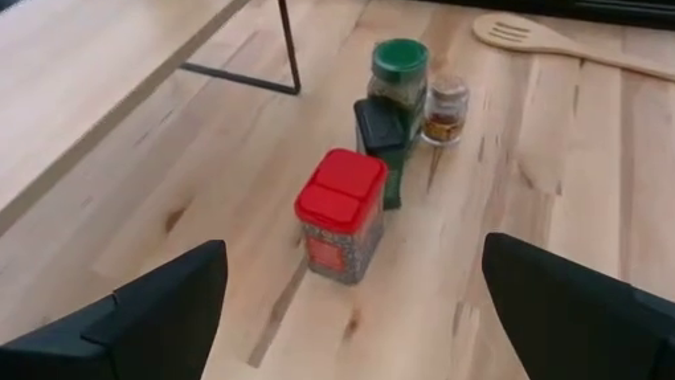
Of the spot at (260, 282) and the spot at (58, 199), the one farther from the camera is the spot at (58, 199).
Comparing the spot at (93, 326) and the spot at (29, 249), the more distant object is the spot at (29, 249).
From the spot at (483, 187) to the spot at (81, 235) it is 37.0 cm.
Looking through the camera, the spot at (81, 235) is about 38.2 cm away.
